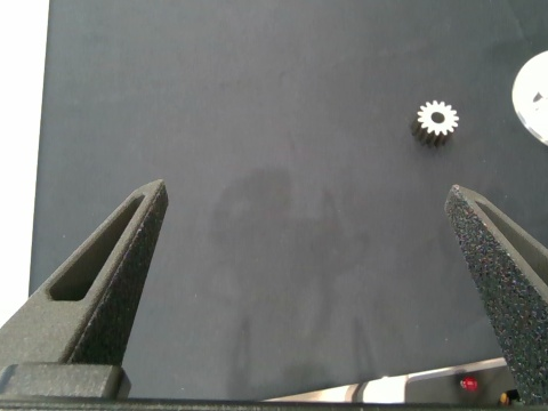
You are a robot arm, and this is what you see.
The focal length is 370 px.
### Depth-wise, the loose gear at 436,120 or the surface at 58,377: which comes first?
the surface at 58,377

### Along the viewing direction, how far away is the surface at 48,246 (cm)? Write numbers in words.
thirty-nine centimetres

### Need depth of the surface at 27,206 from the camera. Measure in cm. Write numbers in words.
forty-one centimetres

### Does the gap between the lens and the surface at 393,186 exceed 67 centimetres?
no

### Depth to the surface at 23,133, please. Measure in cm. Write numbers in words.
forty-five centimetres

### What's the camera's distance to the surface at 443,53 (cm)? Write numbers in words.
forty-five centimetres

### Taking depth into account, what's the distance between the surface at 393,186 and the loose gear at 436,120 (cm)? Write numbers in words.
nine centimetres

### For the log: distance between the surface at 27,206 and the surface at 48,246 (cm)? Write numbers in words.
six centimetres

